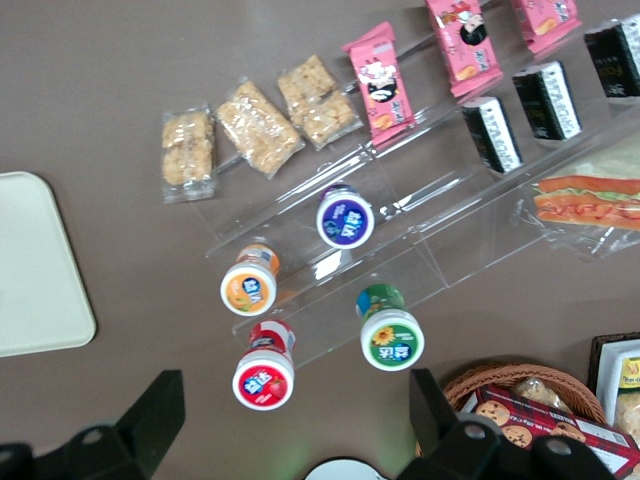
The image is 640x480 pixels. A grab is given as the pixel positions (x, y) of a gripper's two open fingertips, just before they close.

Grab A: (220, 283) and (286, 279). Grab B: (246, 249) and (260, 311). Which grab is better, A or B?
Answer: A

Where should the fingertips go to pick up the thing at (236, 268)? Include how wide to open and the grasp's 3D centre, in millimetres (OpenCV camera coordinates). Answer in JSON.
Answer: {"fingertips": [[216, 284], [290, 282]], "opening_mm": 81, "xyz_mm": [-77, 46, 419]}

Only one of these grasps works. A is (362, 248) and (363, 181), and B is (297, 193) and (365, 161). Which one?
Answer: A

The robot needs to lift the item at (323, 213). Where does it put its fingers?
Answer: [[308, 226], [378, 203]]

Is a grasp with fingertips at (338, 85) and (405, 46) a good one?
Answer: Yes

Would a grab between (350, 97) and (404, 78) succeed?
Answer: Yes

